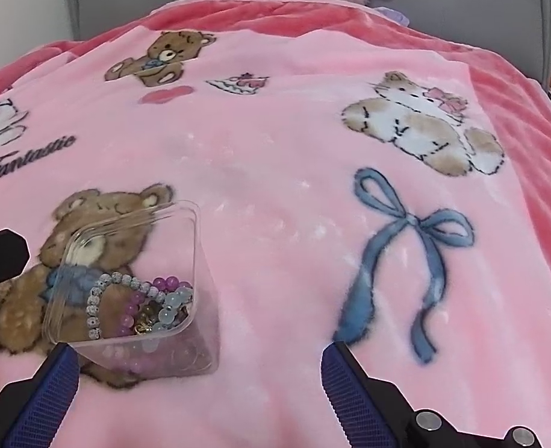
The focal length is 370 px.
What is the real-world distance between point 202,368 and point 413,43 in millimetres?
715

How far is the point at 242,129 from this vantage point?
44.2cm

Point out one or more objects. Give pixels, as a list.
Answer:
- bracelets (143, 305)

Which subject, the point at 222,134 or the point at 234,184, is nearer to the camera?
the point at 234,184

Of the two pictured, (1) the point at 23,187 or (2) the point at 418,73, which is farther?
(2) the point at 418,73

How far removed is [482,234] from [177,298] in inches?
10.66

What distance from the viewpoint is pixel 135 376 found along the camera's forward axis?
0.709 feet

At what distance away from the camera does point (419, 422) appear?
3.03 inches

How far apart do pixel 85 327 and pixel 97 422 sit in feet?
0.26

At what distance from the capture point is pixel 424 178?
1.181ft

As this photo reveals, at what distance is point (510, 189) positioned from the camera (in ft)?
1.17

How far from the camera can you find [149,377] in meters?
0.22

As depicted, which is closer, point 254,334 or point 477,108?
point 254,334

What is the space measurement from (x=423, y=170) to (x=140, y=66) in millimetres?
563

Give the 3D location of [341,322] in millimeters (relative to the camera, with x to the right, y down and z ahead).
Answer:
(46, 65, 241)

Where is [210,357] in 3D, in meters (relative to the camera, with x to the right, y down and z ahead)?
(-0.039, 0.084, 0.221)

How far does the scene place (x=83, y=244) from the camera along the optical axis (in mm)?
309

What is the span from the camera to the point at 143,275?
284 mm
